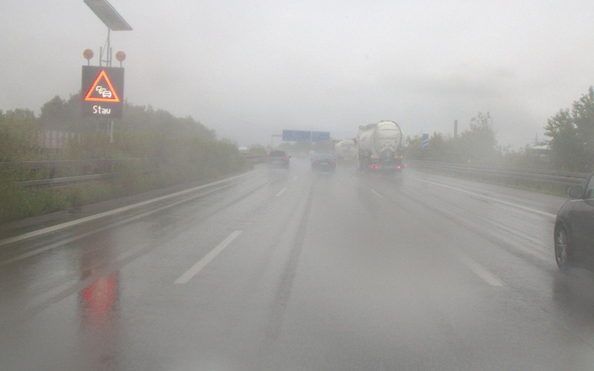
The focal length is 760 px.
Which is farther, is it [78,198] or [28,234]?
[78,198]

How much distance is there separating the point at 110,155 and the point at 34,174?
5798 millimetres

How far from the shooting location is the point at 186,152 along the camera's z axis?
3510 centimetres

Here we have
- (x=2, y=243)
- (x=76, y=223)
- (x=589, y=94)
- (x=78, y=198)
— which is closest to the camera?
(x=2, y=243)

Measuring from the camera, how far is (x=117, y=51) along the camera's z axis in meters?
26.8

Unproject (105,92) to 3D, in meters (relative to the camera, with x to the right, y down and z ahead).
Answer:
(-6.69, -3.12, 26.92)

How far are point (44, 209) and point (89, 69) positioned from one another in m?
10.5

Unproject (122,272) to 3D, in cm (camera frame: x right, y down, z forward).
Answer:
(-610, 289, 2721)

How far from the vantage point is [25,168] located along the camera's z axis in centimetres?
1739

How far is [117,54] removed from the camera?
1059 inches

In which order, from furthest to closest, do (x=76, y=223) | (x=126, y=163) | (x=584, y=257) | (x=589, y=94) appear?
(x=589, y=94) > (x=126, y=163) > (x=76, y=223) > (x=584, y=257)

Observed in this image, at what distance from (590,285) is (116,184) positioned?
17957mm

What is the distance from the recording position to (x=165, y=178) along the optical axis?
30.4 meters

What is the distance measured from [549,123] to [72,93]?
29.5m

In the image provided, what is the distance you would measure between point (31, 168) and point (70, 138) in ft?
18.1

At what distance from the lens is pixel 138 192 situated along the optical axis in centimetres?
2604

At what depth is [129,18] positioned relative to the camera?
87.4ft

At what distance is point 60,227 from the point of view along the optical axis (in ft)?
50.3

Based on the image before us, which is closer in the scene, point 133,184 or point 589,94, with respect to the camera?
point 133,184

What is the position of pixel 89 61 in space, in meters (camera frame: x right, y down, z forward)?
(-7.22, -4.17, 26.83)

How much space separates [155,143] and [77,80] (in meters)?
6.08

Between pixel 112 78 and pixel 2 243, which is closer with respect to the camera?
pixel 2 243

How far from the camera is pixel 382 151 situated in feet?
172
